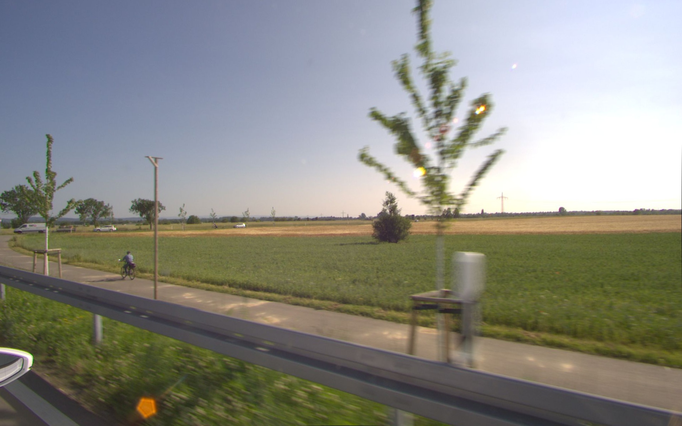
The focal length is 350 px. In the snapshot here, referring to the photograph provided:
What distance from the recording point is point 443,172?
4.45 meters

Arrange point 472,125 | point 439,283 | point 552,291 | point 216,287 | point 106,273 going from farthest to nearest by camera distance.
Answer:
1. point 106,273
2. point 216,287
3. point 439,283
4. point 552,291
5. point 472,125

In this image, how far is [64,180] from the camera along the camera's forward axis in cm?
1327

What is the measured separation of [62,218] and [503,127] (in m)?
14.1

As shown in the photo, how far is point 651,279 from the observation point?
51.6 feet

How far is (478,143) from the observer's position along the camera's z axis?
4.26m

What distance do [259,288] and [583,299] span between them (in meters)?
14.0

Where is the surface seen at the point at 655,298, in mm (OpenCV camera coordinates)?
(11482, 2753, 12737)

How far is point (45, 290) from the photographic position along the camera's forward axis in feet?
16.1

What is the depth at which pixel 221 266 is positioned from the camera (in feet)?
80.0

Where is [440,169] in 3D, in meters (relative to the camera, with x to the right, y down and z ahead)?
(1.28, -0.63, 4.50)

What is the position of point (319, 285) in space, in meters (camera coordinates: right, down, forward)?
(-1.09, 3.13, 17.03)

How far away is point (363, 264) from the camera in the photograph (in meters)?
23.6

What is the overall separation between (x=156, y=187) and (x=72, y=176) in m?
7.27

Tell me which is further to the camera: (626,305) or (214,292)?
(214,292)

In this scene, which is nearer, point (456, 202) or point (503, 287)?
point (456, 202)

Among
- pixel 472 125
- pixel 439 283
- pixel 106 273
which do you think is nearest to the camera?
pixel 472 125

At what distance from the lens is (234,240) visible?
1965 inches

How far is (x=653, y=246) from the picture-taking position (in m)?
34.3

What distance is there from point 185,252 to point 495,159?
35.0 metres

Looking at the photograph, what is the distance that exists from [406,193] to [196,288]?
55.5 ft

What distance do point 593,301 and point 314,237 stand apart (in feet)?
143
